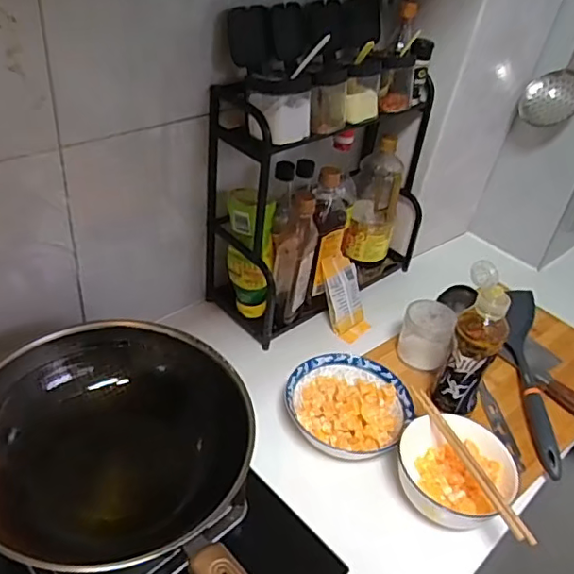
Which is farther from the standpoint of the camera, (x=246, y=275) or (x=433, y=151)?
(x=433, y=151)

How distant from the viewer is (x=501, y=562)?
125.8 cm

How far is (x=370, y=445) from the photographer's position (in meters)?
0.78

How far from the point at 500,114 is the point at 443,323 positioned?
471 millimetres

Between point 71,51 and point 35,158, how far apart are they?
0.421 ft

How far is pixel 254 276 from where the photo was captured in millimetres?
910

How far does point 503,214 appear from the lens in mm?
1222

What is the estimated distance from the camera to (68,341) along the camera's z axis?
27.49 inches

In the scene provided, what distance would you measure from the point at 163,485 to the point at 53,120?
1.445 feet

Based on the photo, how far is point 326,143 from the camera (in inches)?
40.17

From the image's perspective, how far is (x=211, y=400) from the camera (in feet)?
2.21

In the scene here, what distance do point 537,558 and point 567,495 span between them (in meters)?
0.22

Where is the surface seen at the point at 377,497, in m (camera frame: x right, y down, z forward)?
(0.119, 0.277, 0.751)

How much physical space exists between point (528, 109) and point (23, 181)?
0.87 meters

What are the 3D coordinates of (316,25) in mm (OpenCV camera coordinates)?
(44, -389, 849)

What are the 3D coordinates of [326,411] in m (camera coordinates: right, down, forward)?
(0.056, 0.177, 0.809)

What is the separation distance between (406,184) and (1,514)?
2.735 feet

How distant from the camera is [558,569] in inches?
45.45

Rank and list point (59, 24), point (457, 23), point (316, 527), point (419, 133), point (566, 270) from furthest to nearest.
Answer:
point (566, 270)
point (419, 133)
point (457, 23)
point (316, 527)
point (59, 24)

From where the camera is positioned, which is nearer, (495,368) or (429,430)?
(429,430)

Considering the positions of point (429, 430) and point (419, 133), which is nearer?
point (429, 430)

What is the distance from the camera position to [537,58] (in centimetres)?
103.9

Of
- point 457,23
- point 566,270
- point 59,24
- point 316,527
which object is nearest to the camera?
point 59,24
